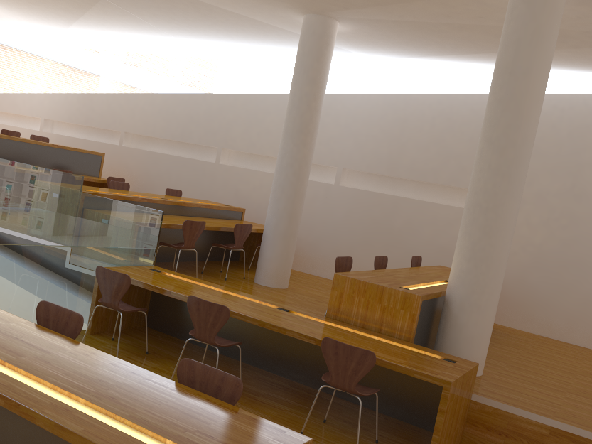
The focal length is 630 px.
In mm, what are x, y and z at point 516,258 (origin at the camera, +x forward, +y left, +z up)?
(8081, -2789, -470)

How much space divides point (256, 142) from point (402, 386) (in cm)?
589

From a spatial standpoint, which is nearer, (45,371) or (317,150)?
(45,371)

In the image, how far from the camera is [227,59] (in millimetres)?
10475

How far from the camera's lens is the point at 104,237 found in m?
6.43

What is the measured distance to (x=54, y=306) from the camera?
362 cm

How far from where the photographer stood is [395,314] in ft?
16.4

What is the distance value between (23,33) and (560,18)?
428 inches

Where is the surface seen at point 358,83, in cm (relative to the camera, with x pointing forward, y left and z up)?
(934, -91, 203)

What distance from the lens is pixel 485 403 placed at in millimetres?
4623

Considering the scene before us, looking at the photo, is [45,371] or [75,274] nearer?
[45,371]

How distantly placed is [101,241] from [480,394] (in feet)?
13.0

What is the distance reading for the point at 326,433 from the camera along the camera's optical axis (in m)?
4.31

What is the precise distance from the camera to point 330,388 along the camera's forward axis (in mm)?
5176

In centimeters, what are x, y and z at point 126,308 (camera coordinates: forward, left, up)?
(518, 141, -72)

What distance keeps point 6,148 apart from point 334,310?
19.8 ft

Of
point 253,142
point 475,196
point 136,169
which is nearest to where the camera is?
point 475,196

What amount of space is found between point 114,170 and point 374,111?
5061 mm

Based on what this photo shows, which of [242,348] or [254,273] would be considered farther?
[254,273]

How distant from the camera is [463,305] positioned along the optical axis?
5.17 meters

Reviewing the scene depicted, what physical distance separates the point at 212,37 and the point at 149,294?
515 centimetres

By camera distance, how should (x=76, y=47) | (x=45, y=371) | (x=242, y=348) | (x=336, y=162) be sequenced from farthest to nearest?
(x=76, y=47) > (x=336, y=162) > (x=242, y=348) > (x=45, y=371)

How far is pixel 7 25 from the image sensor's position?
40.4 ft
